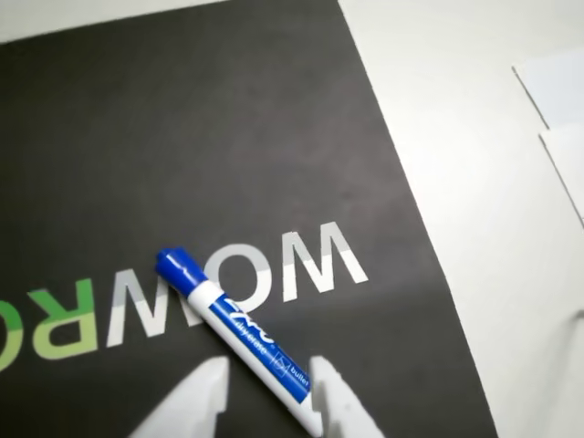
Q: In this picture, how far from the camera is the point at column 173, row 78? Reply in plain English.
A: The point at column 173, row 78 is at a depth of 20.0 cm.
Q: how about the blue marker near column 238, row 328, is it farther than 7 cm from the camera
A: Yes.
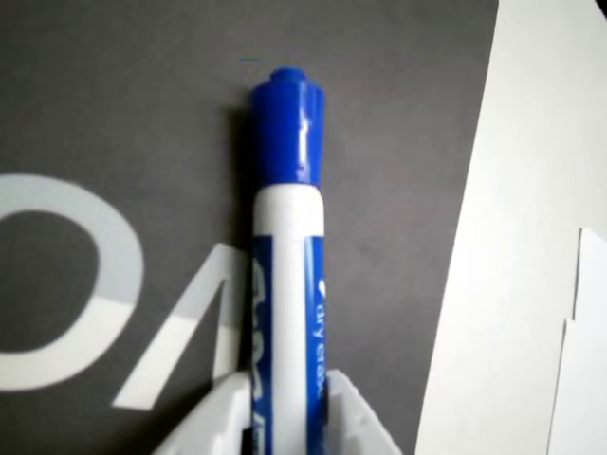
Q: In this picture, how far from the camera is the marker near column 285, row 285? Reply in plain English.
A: The marker near column 285, row 285 is at a depth of 7.0 cm.
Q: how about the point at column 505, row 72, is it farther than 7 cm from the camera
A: Yes.
